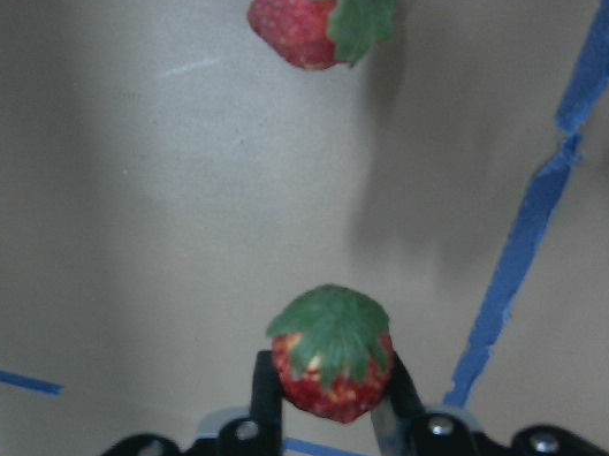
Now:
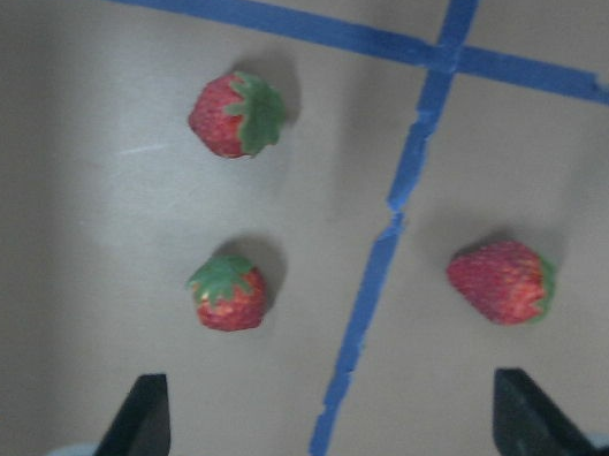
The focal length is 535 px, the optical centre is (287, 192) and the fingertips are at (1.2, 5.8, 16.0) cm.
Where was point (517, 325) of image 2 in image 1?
out of view
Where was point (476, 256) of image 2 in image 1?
out of view
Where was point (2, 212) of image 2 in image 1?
[27, 164]
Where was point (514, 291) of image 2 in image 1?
out of view
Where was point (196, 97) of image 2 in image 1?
out of view
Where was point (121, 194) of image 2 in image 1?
[169, 131]
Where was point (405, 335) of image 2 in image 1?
[572, 300]
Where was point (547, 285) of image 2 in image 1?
out of view
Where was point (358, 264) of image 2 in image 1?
[507, 209]
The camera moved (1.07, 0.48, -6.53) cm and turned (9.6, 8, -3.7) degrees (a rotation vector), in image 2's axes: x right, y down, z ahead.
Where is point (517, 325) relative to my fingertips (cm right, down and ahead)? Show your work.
Same point in image 1: out of view, so can't triangulate
Depth: about 23.2 cm
Right of the camera = (x - centre x) * depth / focal length = (517 - 287) * 23.2 / 535 = 10.0 cm
Down from the camera = (y - centre y) * depth / focal length = (325 - 192) * 23.2 / 535 = 5.8 cm
From the fingertips = (right, down, depth) - fingertips = (10.0, 5.8, 23.2) - (1.2, 5.8, 16.0) = (8.8, 0.0, 7.2) cm
Between the fingers? no
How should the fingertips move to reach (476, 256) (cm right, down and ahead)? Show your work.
Same point in image 1: out of view, so can't triangulate
Depth: about 20.8 cm
Right of the camera = (x - centre x) * depth / focal length = (476 - 287) * 20.8 / 535 = 7.3 cm
Down from the camera = (y - centre y) * depth / focal length = (256 - 192) * 20.8 / 535 = 2.5 cm
From the fingertips = (right, down, depth) - fingertips = (7.3, 2.5, 20.8) - (1.2, 5.8, 16.0) = (6.1, -3.3, 4.8) cm
Between the fingers? no
